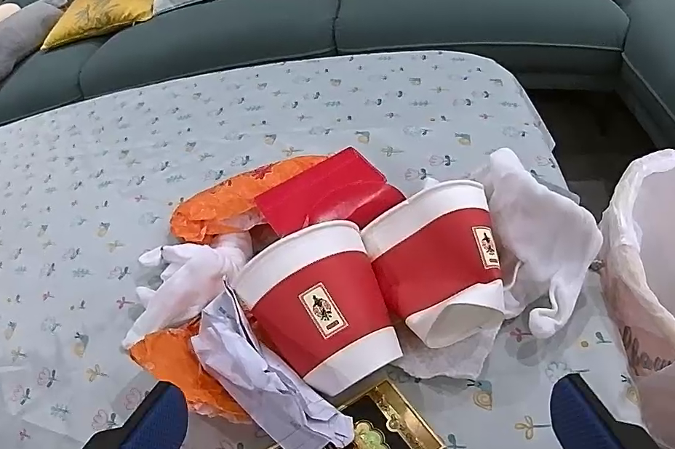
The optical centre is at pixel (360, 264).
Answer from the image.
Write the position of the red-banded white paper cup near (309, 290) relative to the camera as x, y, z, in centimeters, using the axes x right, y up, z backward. -3.0, -2.2, -23.6
